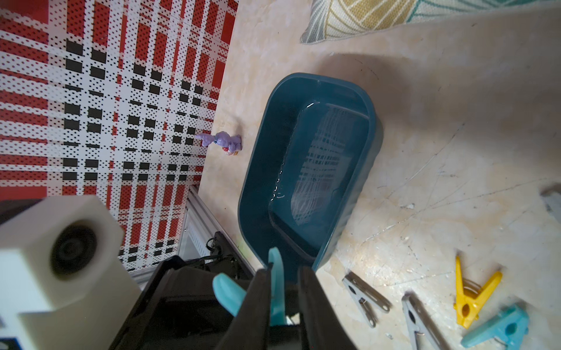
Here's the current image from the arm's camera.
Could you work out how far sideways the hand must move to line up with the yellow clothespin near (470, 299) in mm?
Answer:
right: 161 mm
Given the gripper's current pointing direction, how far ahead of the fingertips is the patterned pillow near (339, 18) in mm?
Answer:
~155 mm
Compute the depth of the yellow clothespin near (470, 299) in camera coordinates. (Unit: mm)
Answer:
~172 mm
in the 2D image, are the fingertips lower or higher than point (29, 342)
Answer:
higher
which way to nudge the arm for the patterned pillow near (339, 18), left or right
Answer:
right
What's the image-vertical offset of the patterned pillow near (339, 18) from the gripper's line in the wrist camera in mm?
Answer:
up: 125 mm
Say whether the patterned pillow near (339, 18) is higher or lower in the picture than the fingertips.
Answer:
higher
